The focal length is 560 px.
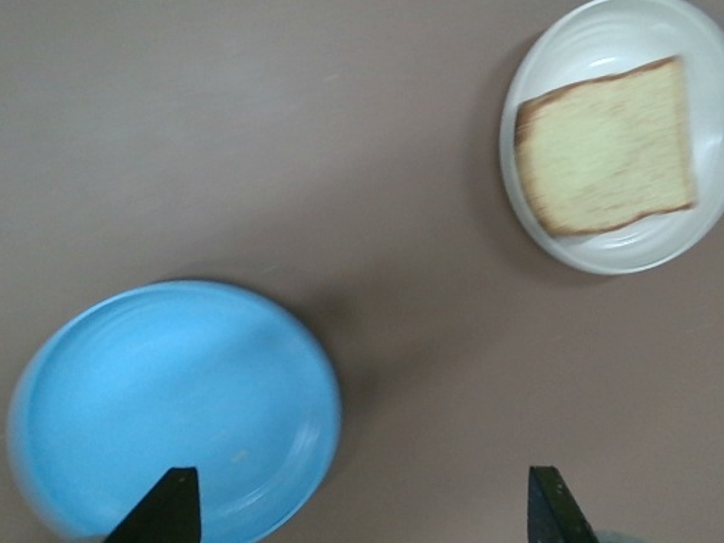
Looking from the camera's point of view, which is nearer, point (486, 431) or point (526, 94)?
point (526, 94)

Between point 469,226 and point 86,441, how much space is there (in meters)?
0.30

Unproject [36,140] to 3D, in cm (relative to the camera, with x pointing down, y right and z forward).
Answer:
(-8.1, -20.0, 35.5)

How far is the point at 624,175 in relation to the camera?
1.293 ft

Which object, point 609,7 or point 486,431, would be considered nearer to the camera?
point 609,7

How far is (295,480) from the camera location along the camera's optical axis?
40.8 cm

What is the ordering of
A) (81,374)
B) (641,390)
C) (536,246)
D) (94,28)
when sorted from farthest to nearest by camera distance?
1. (641,390)
2. (536,246)
3. (81,374)
4. (94,28)

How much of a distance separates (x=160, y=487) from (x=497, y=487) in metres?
0.37

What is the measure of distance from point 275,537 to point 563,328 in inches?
10.89

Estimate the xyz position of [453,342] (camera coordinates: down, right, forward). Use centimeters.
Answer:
(5.4, 7.0, 42.3)

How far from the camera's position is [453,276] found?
413 millimetres

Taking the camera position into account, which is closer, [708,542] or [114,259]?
[114,259]

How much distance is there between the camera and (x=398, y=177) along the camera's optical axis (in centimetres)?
39.3

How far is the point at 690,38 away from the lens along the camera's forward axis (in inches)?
15.42

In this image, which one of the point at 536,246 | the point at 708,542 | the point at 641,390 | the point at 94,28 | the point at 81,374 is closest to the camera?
the point at 94,28

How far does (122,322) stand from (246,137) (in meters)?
0.14

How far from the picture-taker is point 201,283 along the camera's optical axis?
367mm

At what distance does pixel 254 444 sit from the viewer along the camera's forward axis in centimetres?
40.5

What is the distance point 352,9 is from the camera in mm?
368

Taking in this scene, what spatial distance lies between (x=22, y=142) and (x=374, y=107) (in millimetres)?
221

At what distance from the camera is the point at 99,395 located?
38.1cm

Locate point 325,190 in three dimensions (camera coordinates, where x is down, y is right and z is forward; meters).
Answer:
(-0.056, -0.025, 0.387)

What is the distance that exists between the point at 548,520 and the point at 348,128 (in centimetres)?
30.4
